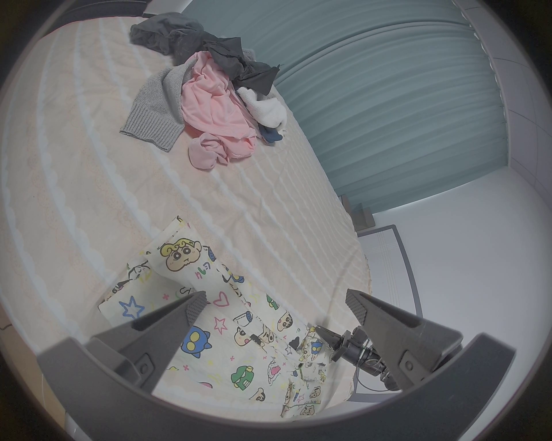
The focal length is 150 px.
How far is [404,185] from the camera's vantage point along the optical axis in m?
1.290

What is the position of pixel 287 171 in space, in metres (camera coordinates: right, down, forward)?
(0.043, -0.185, 0.542)

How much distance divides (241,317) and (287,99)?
1.556m

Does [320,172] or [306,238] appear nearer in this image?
[306,238]

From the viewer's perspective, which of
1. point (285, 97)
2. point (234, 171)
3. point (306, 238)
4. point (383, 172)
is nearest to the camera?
point (234, 171)

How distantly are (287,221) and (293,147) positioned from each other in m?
0.467

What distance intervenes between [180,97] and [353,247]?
1078 millimetres

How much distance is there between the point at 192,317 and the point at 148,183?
0.623 feet

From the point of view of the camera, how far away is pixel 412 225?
115.7cm

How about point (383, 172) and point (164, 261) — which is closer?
point (164, 261)

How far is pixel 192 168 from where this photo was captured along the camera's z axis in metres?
0.231

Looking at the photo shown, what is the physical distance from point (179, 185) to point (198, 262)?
0.125 metres

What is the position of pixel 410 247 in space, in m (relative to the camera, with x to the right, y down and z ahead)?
(1.197, 0.244, 1.023)

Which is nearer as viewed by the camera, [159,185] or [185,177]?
[159,185]

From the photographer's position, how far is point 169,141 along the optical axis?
0.195 meters

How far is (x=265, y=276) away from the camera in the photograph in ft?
0.979

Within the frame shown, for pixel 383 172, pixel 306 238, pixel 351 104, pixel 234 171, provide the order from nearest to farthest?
pixel 234 171
pixel 306 238
pixel 351 104
pixel 383 172

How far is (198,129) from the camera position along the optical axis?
218mm

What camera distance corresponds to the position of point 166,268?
0.141m

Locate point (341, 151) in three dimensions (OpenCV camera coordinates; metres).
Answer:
(0.636, -0.673, 1.292)

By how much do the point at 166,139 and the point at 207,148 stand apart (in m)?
0.072

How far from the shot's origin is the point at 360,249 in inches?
38.11

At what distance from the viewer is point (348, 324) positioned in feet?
1.841
